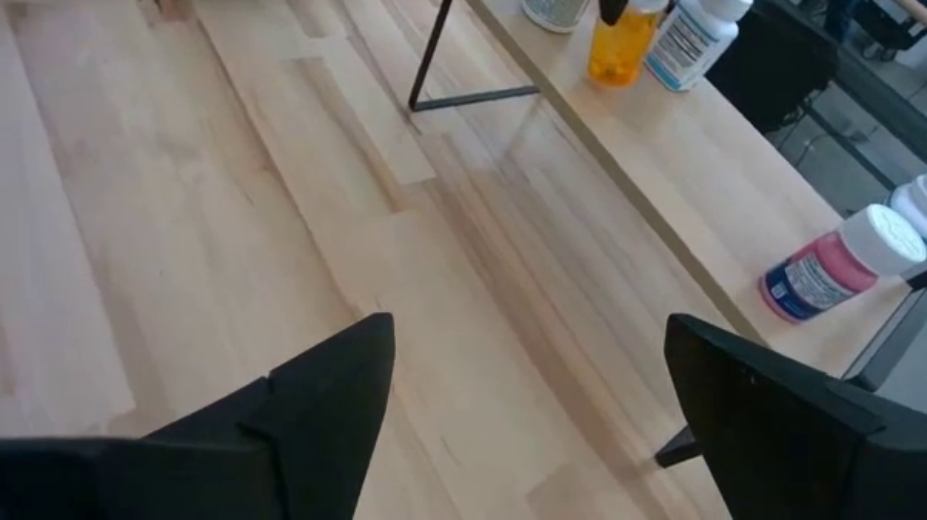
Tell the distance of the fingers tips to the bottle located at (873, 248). Approximately 25.0 cm.
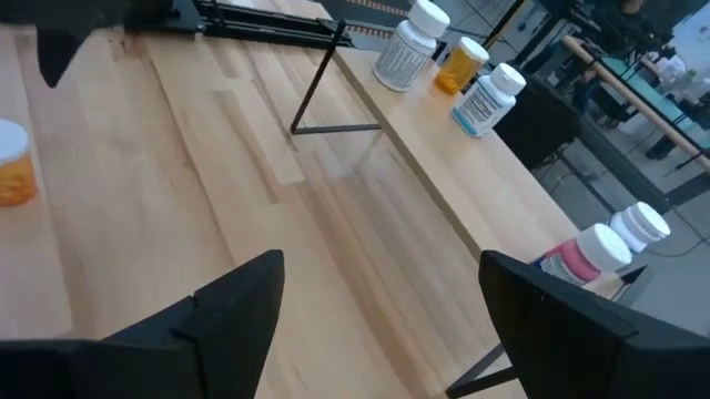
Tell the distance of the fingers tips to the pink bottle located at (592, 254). Approximately 25.7 cm.
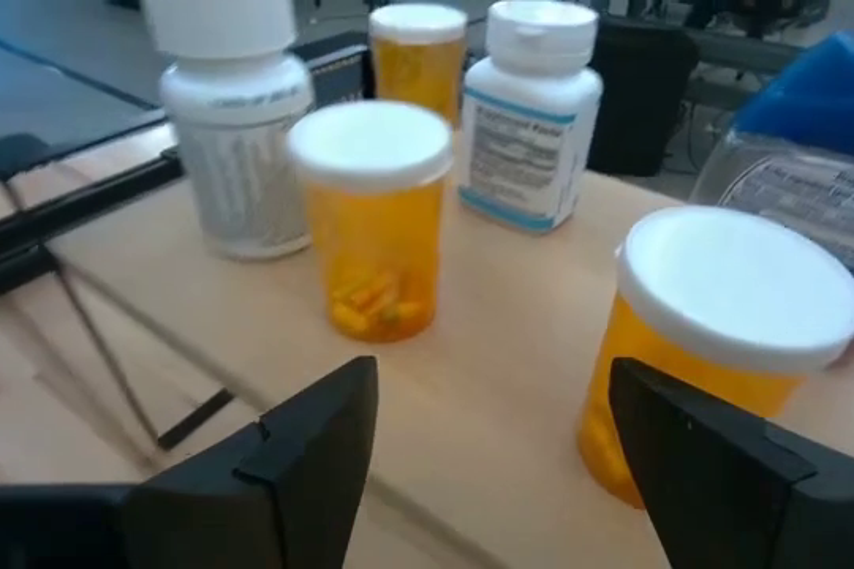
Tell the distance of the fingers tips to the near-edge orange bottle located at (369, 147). Approximately 6.9 cm.
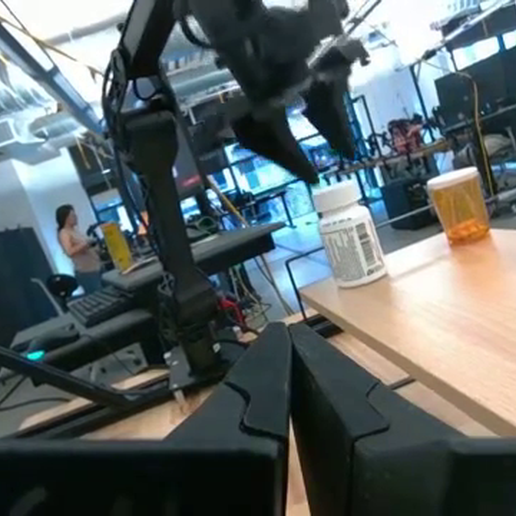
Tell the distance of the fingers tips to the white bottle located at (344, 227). Approximately 32.3 cm.
